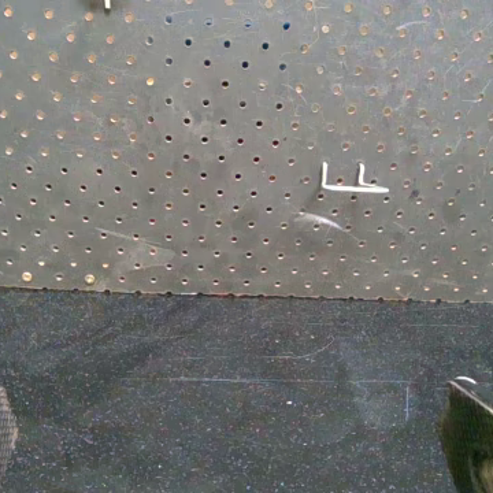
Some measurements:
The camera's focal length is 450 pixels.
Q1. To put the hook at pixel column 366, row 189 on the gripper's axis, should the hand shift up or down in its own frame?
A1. down

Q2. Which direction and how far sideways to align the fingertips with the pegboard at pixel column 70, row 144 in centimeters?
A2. 12.1 cm to the left

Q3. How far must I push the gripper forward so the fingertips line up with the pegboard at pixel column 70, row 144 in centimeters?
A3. 24.4 cm

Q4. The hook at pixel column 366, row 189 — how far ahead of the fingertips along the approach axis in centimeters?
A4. 26.0 cm

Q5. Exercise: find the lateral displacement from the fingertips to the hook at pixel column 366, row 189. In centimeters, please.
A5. 9.9 cm to the right

